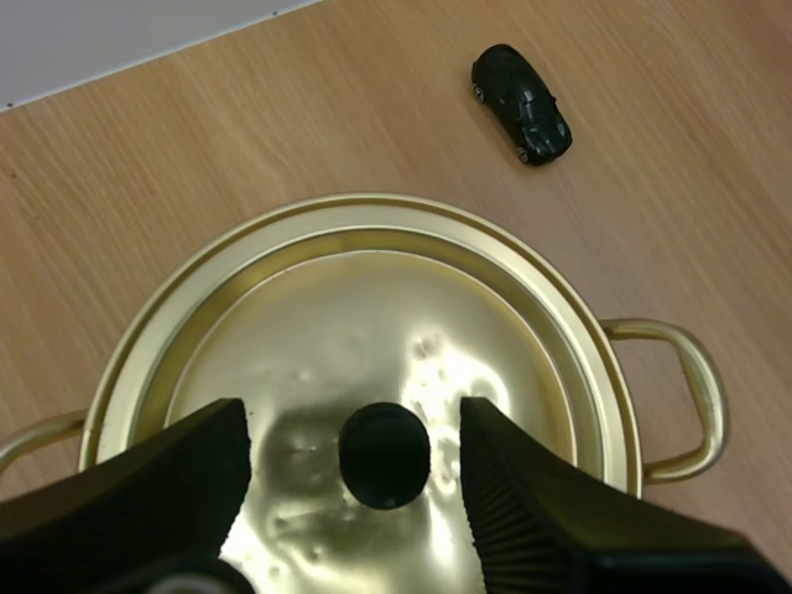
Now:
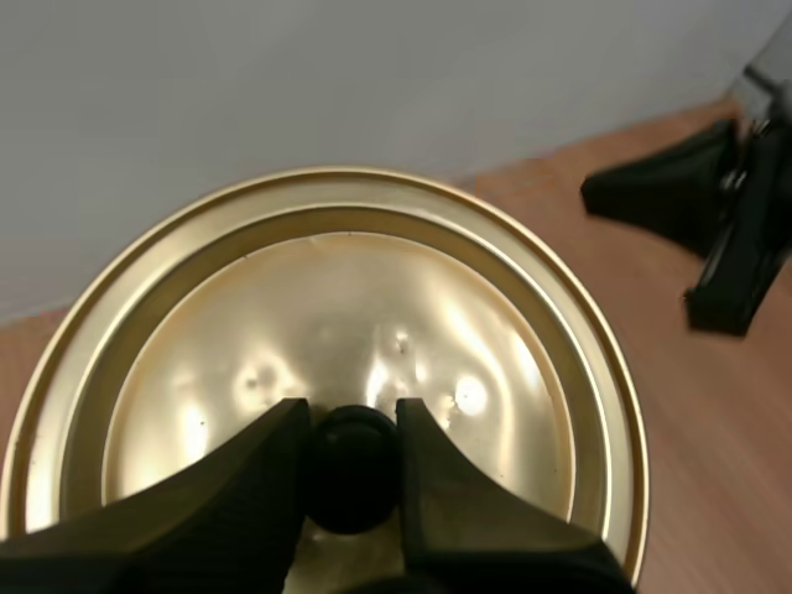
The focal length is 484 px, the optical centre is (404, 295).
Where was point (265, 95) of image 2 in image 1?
out of view
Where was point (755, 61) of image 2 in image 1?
out of view
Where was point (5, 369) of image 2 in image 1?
out of view
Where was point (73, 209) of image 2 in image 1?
out of view
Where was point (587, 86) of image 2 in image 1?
out of view
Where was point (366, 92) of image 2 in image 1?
out of view
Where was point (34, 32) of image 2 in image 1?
out of view
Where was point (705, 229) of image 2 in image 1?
out of view
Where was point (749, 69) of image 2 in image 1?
out of view
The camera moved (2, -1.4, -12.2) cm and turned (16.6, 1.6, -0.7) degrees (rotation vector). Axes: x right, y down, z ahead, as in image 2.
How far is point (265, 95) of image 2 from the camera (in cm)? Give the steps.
Match in image 1: out of view, so can't triangulate
Estimated depth ≈ 29.4 cm
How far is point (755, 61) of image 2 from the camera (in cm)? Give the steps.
Match in image 1: out of view, so can't triangulate
Estimated depth ≈ 61.0 cm
